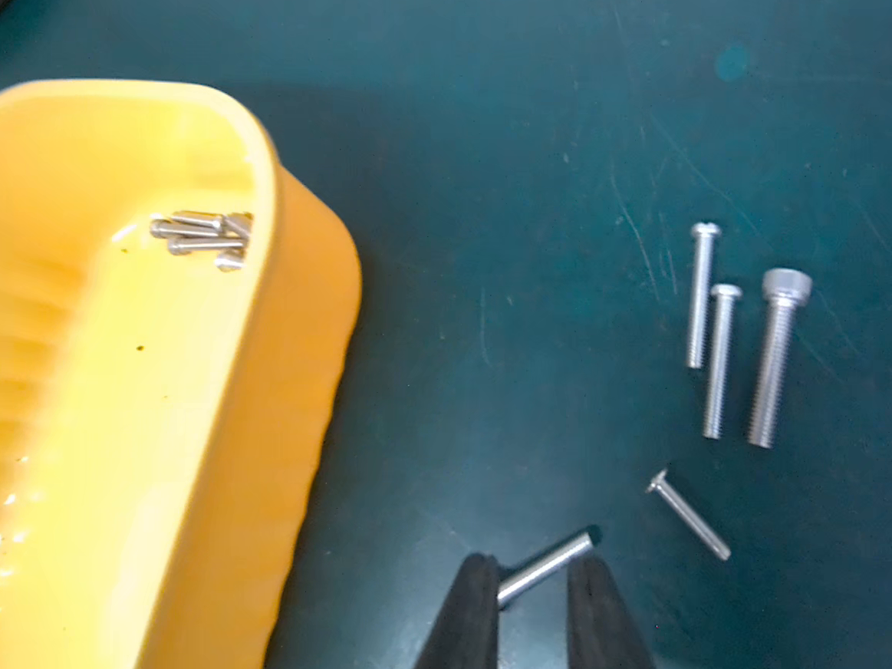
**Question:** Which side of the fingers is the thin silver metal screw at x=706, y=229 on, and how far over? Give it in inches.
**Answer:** Should be 2.5 inches right.

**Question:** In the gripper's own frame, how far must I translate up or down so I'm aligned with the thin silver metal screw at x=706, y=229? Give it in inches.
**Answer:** The gripper should go 1.2 inches up.

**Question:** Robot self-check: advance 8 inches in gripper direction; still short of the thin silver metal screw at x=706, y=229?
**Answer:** no

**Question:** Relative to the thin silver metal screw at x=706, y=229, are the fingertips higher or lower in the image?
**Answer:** The fingertips are lower in the image.

